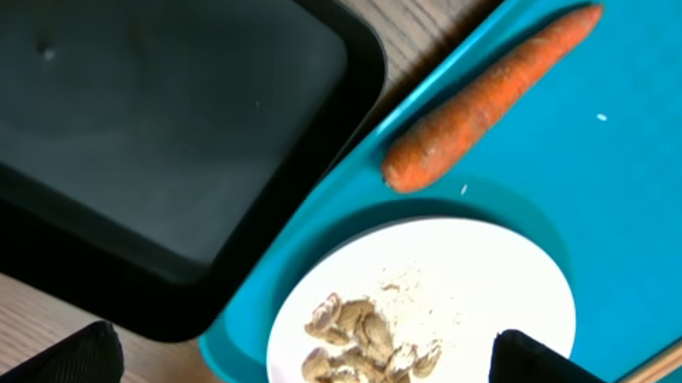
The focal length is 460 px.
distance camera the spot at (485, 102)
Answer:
0.219 meters
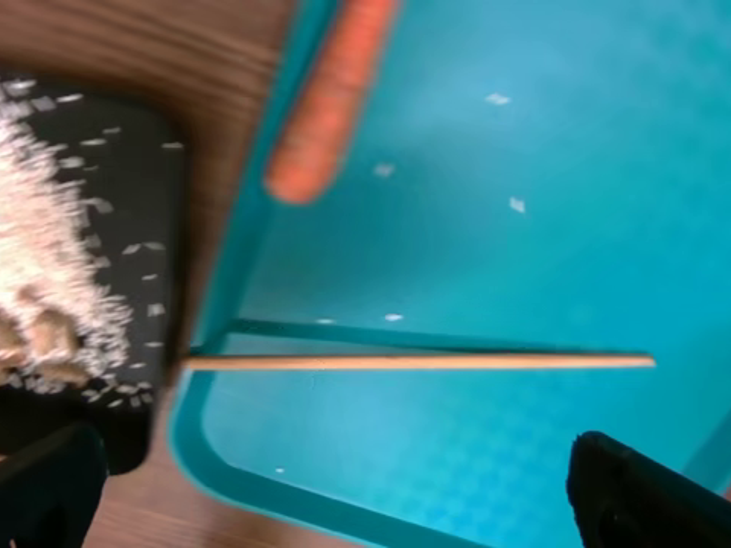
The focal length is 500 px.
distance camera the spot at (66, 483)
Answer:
0.080 meters
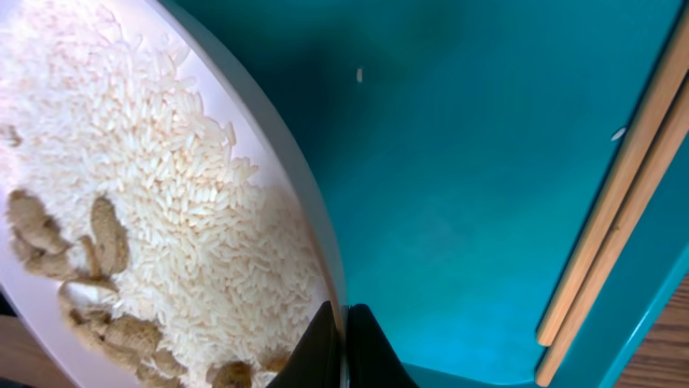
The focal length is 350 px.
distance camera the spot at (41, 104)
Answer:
0.093 meters
